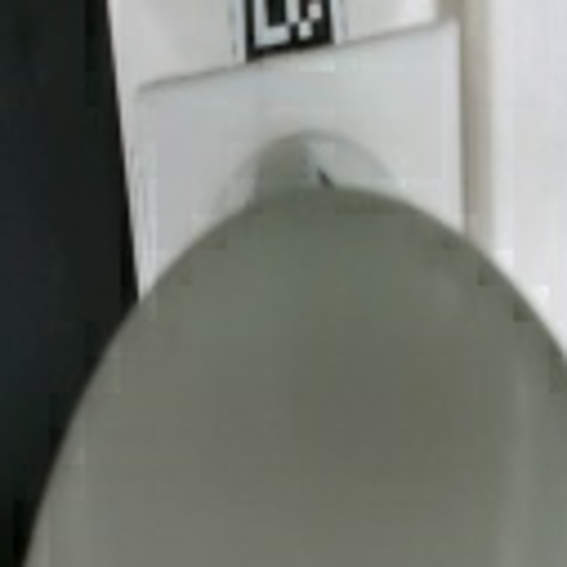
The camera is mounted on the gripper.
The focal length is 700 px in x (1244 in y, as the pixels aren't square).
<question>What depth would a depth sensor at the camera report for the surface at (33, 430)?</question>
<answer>about 197 mm</answer>
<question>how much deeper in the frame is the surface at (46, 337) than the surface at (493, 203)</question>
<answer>about 34 mm</answer>
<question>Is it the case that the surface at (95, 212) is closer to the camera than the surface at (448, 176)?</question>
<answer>no</answer>
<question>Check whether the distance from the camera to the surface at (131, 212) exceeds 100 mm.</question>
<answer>yes</answer>
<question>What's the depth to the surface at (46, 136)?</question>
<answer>about 183 mm</answer>
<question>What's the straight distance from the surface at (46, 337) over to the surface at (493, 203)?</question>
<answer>about 118 mm</answer>
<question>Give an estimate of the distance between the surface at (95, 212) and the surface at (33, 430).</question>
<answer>about 41 mm</answer>
